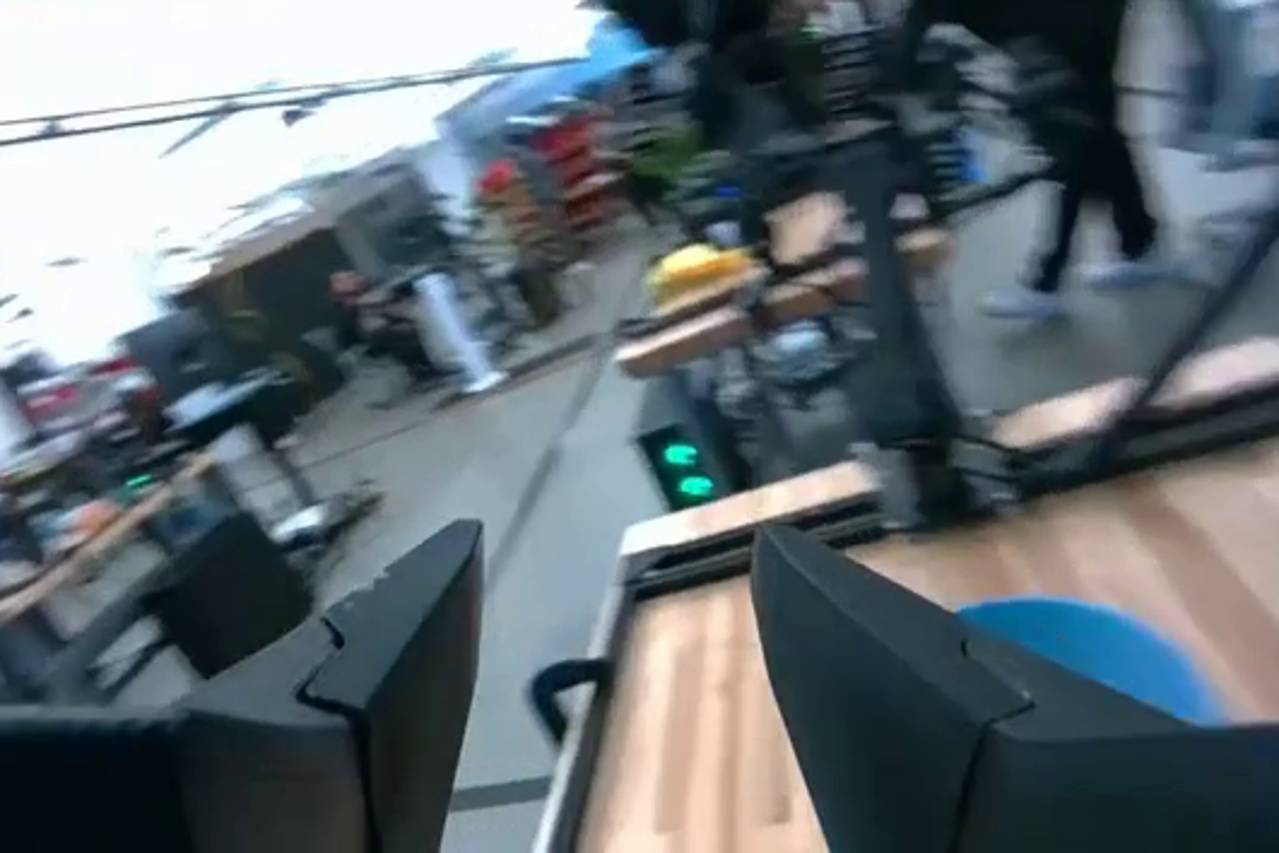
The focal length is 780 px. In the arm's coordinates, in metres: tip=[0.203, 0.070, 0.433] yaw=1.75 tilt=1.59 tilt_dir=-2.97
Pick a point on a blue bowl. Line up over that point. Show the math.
Blue bowl: at (1089, 637)
Spot straight below the gripper: below the picture
Gap right in the picture ~ 0.141 m
Gap up in the picture ~ 0.217 m
Picture right, in the arm's axes = (cos(yaw), sin(yaw)) = (cos(1.75), sin(1.75)) = (-0.178, 0.984)
Picture up, in the arm's axes = (-sin(yaw), cos(yaw)) = (-0.984, -0.178)
Move = gap right * picture right + gap up * picture up = 0.141 * (-0.178, 0.984) + 0.217 * (-0.984, -0.178) = (-0.239, 0.100) m
Goal = tip + move = (0.203, 0.070) + (-0.239, 0.100) = (-0.036, 0.170) m
Distance to move = sqrt((-0.239)**2 + 0.100**2) = 0.259 m
Lined up before the move (within 0.02 m)? 0.259 >= 0.02, so no
